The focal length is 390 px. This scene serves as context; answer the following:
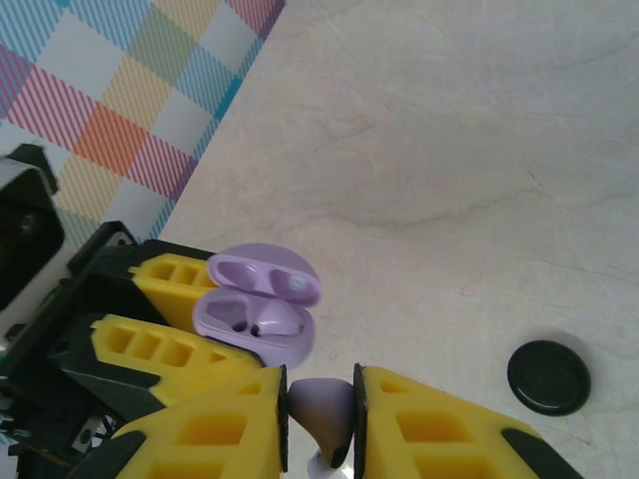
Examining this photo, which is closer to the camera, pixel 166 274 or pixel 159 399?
pixel 159 399

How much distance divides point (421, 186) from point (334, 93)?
207 millimetres

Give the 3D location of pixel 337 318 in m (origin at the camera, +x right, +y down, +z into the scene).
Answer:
(0.023, 0.079, 0.396)

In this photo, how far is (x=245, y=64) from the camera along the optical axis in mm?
739

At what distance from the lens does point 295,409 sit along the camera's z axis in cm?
9.0

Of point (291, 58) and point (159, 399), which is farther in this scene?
point (291, 58)

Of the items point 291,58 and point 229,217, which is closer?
point 229,217

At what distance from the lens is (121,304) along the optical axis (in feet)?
0.584

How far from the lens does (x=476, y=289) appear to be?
324mm

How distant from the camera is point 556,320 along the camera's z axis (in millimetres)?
282

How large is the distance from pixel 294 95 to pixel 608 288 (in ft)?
1.491

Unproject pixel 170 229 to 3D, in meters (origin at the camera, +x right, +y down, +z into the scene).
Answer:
(-0.243, -0.020, 0.657)

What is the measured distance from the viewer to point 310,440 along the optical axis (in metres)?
0.368

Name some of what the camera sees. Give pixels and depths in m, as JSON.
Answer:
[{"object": "lilac earbud", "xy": [319, 394], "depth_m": 0.086}]

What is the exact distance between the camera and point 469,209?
35.1 centimetres

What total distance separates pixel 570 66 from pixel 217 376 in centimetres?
38.3

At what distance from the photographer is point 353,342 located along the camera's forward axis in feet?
1.233

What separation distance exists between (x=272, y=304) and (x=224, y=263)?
2.6 centimetres
